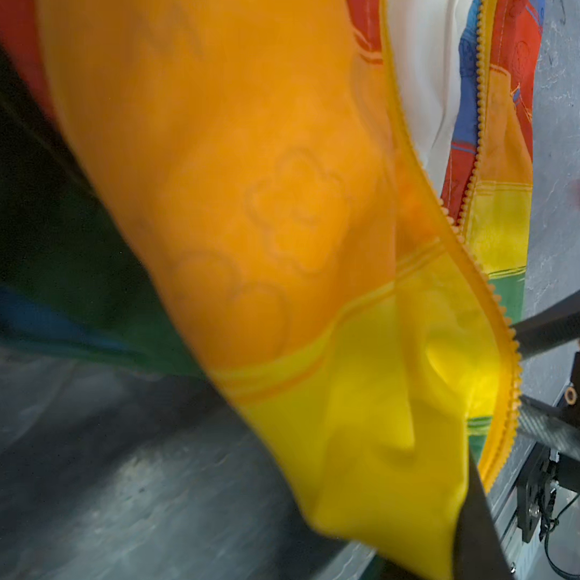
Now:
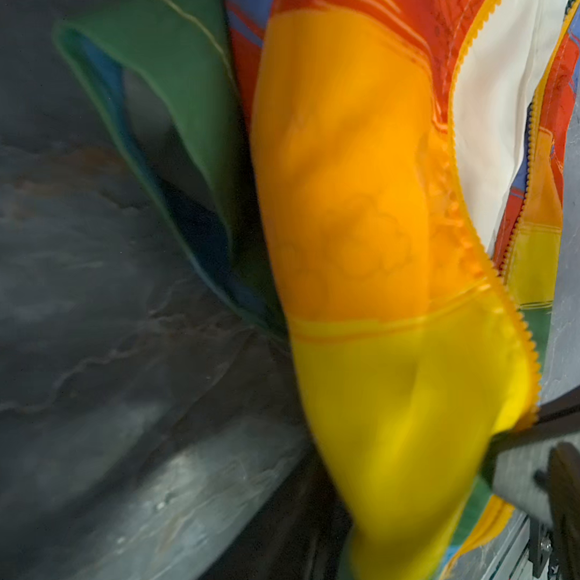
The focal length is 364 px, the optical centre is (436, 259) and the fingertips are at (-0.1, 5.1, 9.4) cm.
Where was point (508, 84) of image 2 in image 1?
[427, 9]
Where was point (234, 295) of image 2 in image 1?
[11, 326]
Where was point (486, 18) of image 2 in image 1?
out of view
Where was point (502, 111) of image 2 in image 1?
[423, 46]
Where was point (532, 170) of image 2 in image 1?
[485, 118]
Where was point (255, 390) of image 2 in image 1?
[104, 431]
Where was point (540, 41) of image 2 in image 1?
out of view
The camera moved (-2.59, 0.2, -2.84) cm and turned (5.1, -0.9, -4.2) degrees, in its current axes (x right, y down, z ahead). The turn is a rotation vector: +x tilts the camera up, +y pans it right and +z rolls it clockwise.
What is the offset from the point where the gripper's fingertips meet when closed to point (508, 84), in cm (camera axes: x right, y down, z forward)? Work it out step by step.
In image 1: (427, 9)
Lens distortion: small
Corrected for the turn = (427, 9) rotated by (-5.1, 0.9, 4.2) degrees = (449, 54)
Disparity in x = 449 - 508 = -59 px
Pixels from centre = 449 - 436 = 13 px
Depth = (focal length * move right - pixels from centre * move ahead) / disparity = (364 * (-2.59) - 13 * (-2.84)) / (-59) = (-942.76 - (-36.92)) / (-59) = -905.84 / (-59) = 15.4 cm
Right of the camera ≈ 3.0 cm
Down from the camera ≈ -7.0 cm
From the fingertips = (right, down, depth) - fingertips = (3.0, -7.0, 15.4) - (-0.1, 5.1, 9.4) = (3.1, -12.1, 6.0) cm
Between the fingers? no
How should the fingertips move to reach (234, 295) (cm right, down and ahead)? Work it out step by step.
In image 1: (11, 326)
Lens distortion: small
Corrected for the turn = (11, 326) rotated by (-5.1, 0.9, 4.2) degrees = (13, 327)
Disparity in x = 13 - 234 = -221 px
Pixels from centre = 13 - 436 = -423 px
Depth = (focal length * move right - pixels from centre * move ahead) / disparity = (364 * (-2.59) - (-423) * (-2.84)) / (-221) = (-942.76 - 1201.32) / (-221) = -2144.08 / (-221) = 9.7 cm
Right of the camera = (x - centre x) * depth / focal length = (234 - 436) * 9.7 / 364 = -5.4 cm
Down from the camera = (y - centre y) * depth / focal length = (295 - 259) * 9.7 / 364 = 1.0 cm
From the fingertips = (right, down, depth) - fingertips = (-5.4, 1.0, 9.7) - (-0.1, 5.1, 9.4) = (-5.3, -4.1, 0.3) cm
Between the fingers? no
